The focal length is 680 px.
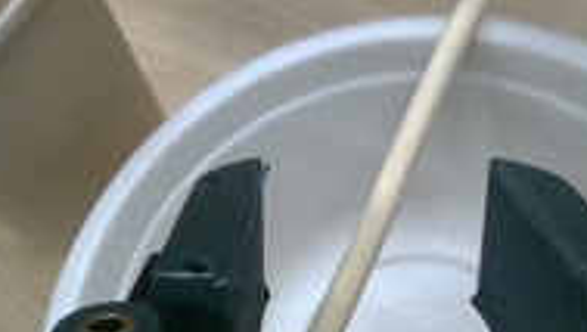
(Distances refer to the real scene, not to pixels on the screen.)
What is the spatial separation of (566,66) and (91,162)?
109 mm

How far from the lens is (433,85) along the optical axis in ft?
0.446

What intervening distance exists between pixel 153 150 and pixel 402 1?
0.104 m

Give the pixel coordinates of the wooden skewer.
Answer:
(392, 184)

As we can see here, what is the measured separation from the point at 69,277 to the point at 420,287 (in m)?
0.080

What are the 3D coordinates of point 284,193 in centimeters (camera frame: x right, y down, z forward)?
(-0.2, 0.7, 16.2)

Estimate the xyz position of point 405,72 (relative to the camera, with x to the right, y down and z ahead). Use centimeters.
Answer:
(2.5, -2.1, 14.8)

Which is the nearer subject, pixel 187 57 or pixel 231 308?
pixel 231 308

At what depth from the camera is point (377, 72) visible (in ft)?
0.489

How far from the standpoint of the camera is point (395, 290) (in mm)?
165

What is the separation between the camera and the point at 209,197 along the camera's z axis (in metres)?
0.092

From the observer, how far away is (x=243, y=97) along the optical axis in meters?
0.151

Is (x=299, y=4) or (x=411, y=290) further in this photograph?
(x=299, y=4)

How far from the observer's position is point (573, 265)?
7.2 cm

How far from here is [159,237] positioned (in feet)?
0.485

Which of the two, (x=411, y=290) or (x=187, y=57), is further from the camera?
(x=187, y=57)

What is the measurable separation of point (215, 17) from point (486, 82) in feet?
0.380

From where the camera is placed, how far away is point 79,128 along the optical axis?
0.506 feet
